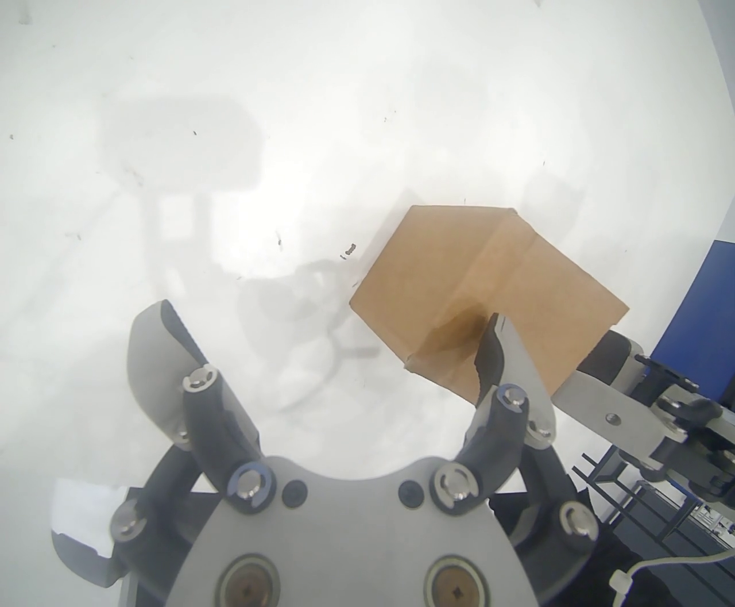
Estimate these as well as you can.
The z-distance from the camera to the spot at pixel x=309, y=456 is 22.5 centimeters.
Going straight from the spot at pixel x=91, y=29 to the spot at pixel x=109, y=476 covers 25.2 centimeters.
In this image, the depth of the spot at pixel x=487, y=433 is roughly 7.3 centimeters.
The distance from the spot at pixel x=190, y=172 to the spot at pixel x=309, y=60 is 8.3 centimeters.
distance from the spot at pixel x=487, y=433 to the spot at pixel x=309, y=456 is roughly 19.2 centimeters
